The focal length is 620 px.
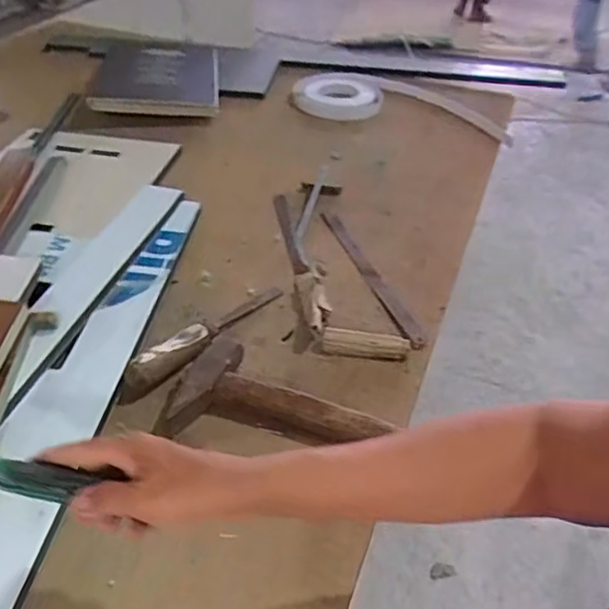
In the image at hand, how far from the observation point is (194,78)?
1.188 metres

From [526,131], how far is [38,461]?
2043mm

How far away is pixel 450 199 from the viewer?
3.211 ft

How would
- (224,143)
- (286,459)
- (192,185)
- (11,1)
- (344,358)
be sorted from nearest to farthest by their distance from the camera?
(286,459)
(344,358)
(192,185)
(224,143)
(11,1)

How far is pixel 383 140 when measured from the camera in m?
1.072

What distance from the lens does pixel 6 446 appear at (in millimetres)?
568

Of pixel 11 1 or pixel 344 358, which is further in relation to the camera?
pixel 11 1

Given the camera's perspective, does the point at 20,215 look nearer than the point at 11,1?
Yes

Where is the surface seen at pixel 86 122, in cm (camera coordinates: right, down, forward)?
(-38.0, -31.7, 107.8)

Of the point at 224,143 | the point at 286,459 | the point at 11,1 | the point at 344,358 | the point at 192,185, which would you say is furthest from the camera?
the point at 11,1

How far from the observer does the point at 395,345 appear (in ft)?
2.329

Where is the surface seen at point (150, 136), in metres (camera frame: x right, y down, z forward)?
(-0.257, -0.280, 1.032)

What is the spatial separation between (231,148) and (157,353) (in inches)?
19.40

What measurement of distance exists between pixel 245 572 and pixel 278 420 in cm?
15.2

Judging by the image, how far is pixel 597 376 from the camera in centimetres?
141.9

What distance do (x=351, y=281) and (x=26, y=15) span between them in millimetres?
1241

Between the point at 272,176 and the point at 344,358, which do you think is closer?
the point at 344,358

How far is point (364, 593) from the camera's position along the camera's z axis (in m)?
1.083

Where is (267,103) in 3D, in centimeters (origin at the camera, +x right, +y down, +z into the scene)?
(-7.0, -37.9, 116.8)

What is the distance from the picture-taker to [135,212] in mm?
817

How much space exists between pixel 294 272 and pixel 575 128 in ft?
5.699

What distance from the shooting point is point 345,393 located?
27.46 inches

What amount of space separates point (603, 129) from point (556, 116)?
6.60 inches
